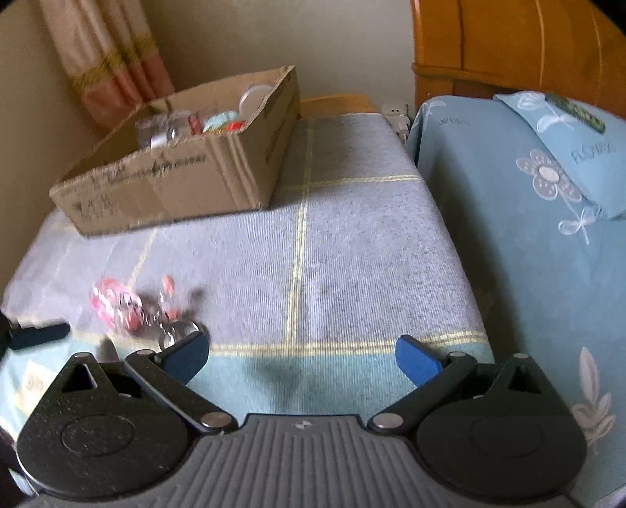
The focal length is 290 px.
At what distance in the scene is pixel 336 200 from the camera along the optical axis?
23.3cm

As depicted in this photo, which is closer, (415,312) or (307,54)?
(415,312)

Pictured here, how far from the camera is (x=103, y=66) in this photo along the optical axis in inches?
17.20

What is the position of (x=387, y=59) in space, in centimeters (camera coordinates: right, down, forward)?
(25.4, -62.5, 67.9)

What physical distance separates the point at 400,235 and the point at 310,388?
0.12 metres

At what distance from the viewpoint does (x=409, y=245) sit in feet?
0.63

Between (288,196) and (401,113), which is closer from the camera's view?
(288,196)

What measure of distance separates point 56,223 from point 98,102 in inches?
17.41

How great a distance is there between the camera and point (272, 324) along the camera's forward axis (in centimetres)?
17.3

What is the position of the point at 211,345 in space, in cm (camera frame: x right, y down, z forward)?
(-5.7, 4.8, 17.1)

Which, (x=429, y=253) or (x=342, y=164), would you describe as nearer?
(x=429, y=253)

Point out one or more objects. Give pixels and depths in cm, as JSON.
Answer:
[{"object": "blue flowered sheet", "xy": [509, 235], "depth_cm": 31.1}, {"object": "box", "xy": [176, 172], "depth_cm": 20.7}, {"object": "pink keychain", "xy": [117, 309], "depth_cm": 16.9}, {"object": "checked blanket", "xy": [352, 254], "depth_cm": 19.6}, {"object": "curtain", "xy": [114, 59], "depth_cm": 44.0}]

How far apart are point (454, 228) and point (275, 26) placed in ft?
2.46

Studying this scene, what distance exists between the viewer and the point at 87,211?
244 millimetres

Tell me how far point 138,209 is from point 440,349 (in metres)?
0.27

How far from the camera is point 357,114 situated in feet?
1.12

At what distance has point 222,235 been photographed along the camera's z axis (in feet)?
0.76

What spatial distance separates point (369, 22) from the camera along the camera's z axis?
0.59 meters
